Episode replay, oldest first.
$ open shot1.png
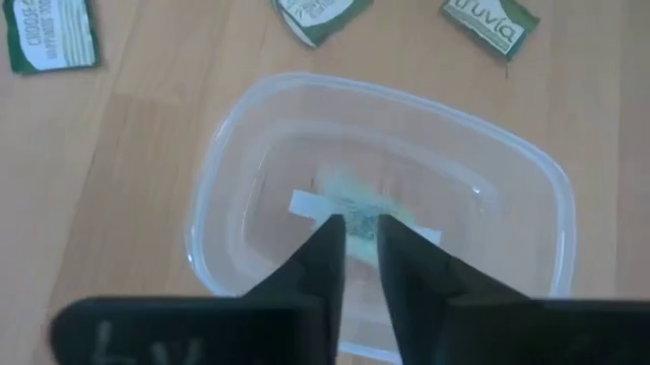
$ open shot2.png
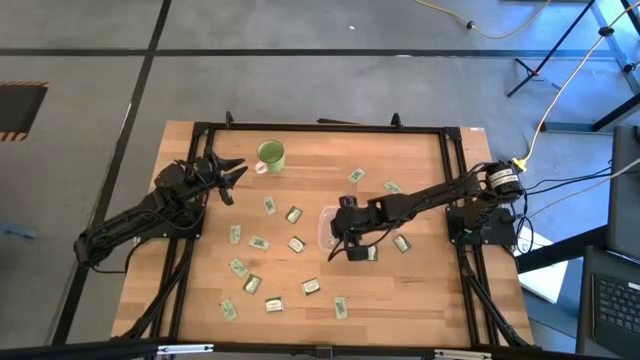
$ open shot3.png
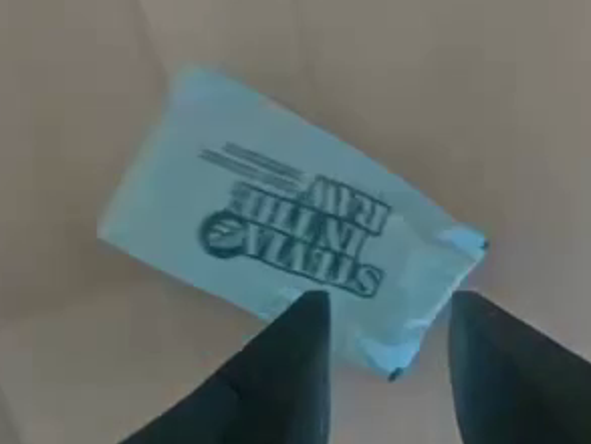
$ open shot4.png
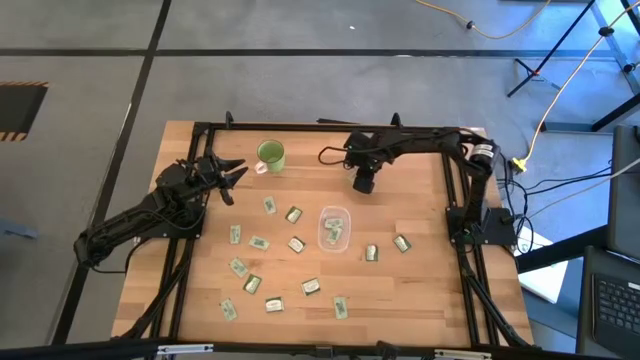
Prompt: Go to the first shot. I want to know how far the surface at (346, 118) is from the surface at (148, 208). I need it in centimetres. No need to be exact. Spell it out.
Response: eleven centimetres

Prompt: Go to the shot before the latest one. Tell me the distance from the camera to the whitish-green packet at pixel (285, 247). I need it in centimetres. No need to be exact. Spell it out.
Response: twelve centimetres

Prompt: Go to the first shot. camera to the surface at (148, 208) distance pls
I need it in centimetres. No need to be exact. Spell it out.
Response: fifteen centimetres

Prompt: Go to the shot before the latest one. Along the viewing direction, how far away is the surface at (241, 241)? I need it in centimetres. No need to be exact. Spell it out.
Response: twelve centimetres

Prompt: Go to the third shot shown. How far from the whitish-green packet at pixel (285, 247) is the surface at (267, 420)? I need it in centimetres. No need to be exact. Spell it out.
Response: five centimetres

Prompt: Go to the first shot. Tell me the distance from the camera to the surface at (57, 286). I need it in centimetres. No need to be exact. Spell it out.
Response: fourteen centimetres

